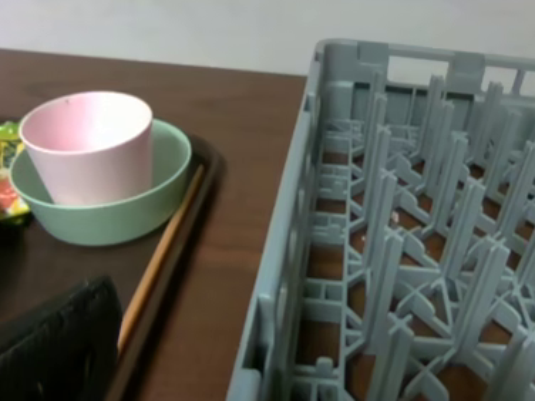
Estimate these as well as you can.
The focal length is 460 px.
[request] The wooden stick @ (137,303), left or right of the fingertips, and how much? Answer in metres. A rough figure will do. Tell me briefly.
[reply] Taken left-right from the claw, the wooden stick @ (137,303) is located 0.12 m left.
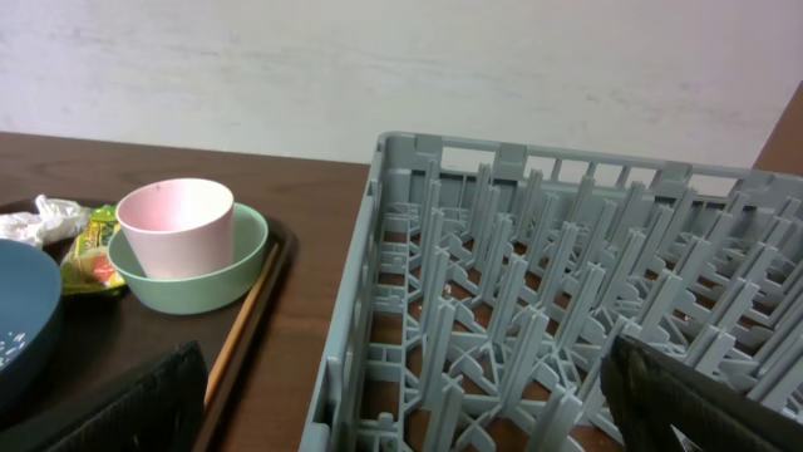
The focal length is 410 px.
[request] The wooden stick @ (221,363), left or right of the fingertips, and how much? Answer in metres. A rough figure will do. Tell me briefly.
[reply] Taken left-right from the claw, the wooden stick @ (221,363) is located 0.12 m left.
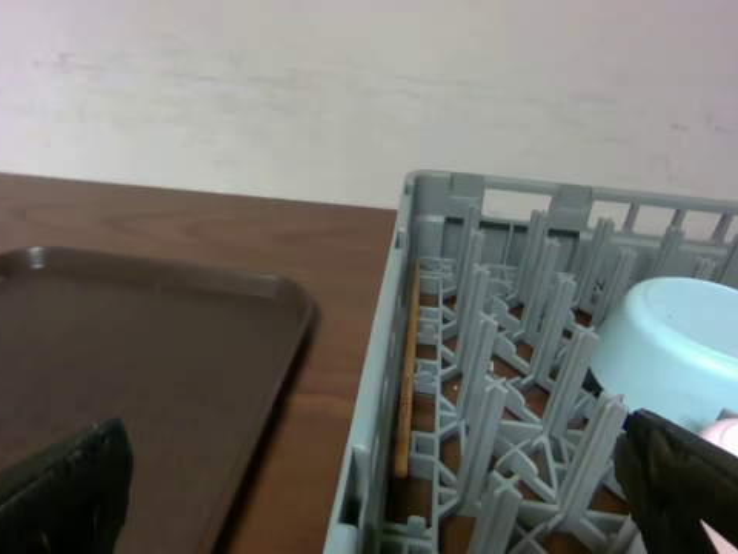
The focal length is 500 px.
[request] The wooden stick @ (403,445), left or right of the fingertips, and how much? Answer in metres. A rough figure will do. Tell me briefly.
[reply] Taken left-right from the claw, the wooden stick @ (403,445) is located 0.02 m right.
